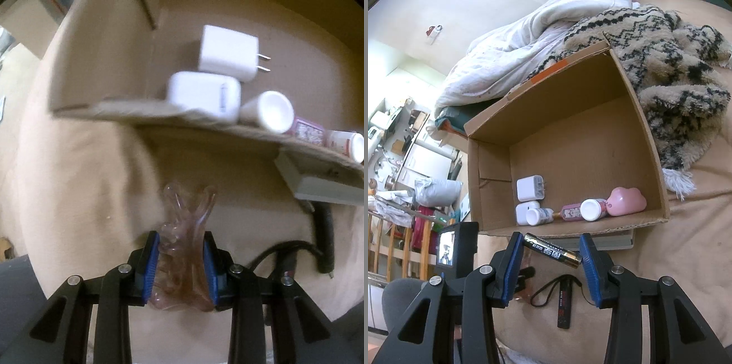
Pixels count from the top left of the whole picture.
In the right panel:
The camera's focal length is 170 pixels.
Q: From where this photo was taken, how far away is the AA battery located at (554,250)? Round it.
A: Approx. 4 in.
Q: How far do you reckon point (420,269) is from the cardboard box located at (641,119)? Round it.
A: Approx. 76 in.
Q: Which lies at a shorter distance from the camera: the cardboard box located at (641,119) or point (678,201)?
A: The cardboard box located at (641,119).
